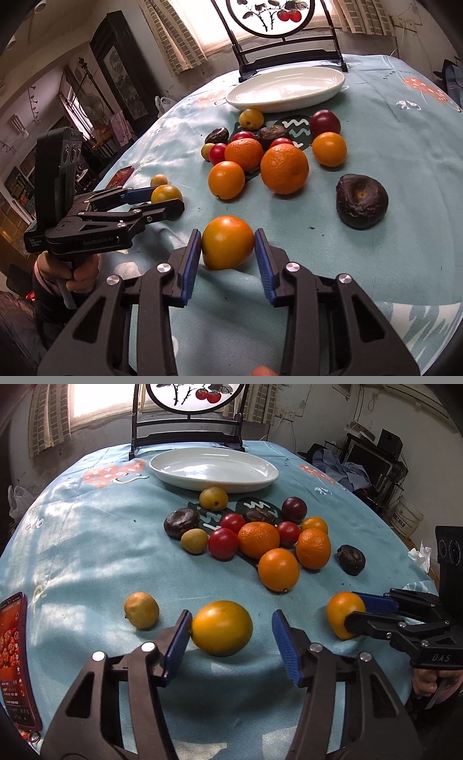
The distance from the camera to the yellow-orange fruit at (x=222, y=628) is 9.9 cm.
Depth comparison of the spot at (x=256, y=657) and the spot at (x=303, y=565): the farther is the spot at (x=303, y=565).
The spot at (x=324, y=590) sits 17.4 cm from the camera.
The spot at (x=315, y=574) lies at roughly 18.8 cm from the camera.
